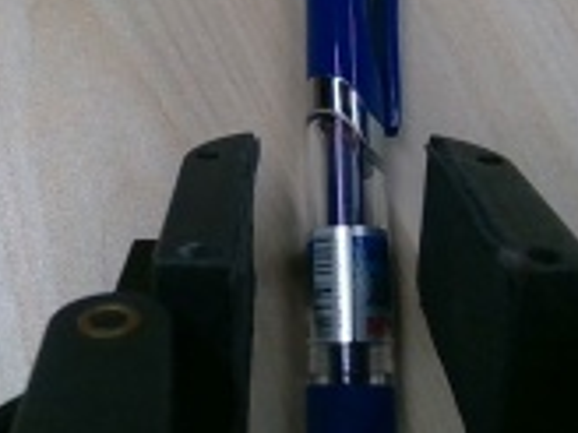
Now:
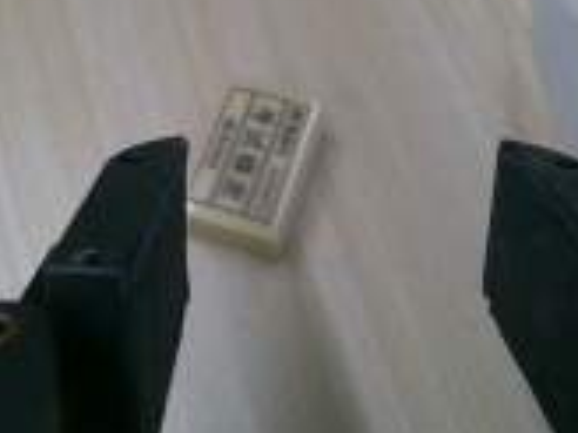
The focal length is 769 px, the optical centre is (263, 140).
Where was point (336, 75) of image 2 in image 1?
out of view
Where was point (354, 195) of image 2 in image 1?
out of view
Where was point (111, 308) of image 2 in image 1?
on the gripper
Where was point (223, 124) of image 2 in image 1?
out of view
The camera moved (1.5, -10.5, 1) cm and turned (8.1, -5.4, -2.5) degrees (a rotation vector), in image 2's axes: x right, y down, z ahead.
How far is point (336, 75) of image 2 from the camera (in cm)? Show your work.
Match in image 1: out of view, so can't triangulate
Depth ~ 17.7 cm
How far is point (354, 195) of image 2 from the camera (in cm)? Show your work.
Match in image 1: out of view, so can't triangulate
Depth ~ 16.3 cm
